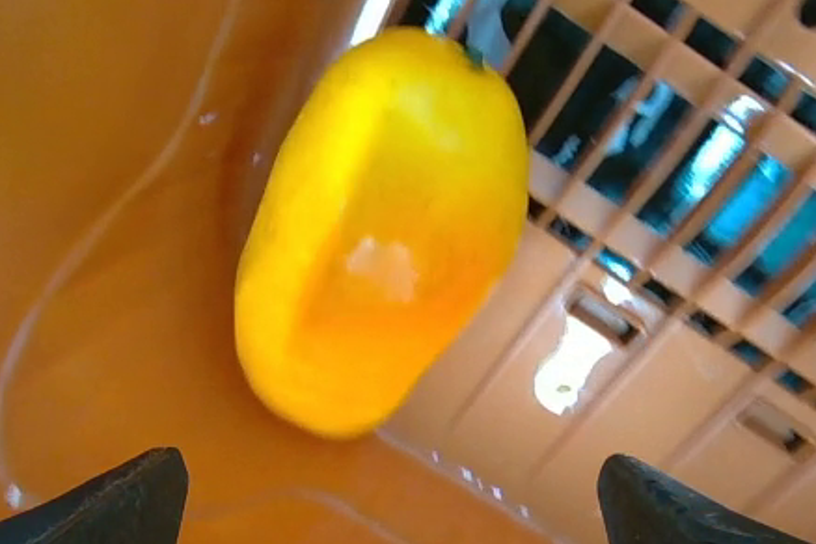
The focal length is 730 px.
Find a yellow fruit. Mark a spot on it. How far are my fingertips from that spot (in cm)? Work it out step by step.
Where the fingertips would meet: at (391, 477), depth ≈ 14.9 cm
Yellow fruit: at (388, 226), depth ≈ 16.4 cm
Ahead = object depth − fingertip depth = 16.4 − 14.9 = 1.5 cm
Right of the fingertips ≈ -0.1 cm
Down from the fingertips ≈ -5.5 cm
Total distance = √(ahead² + right² + down²) = √(1.5² + (-0.1)² + (-5.5)²) = 5.7 cm
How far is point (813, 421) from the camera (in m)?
0.218
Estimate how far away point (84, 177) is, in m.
0.163
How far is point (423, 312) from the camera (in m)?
0.180
